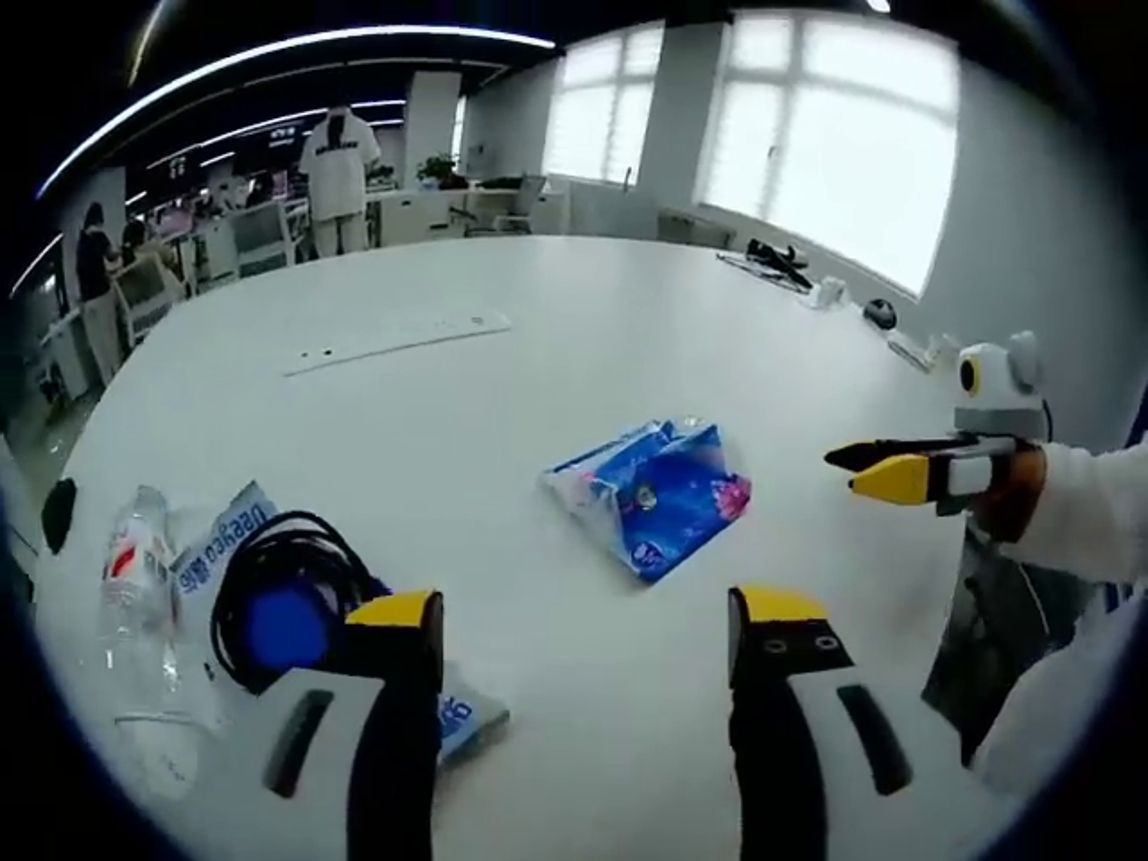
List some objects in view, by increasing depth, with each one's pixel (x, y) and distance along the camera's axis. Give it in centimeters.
- blue white tissue pack: [652, 495], 25.7 cm
- white flat strip: [404, 332], 42.3 cm
- black computer mouse: [879, 313], 107.1 cm
- green potted plant: [438, 169], 266.5 cm
- office chair: [515, 221], 268.2 cm

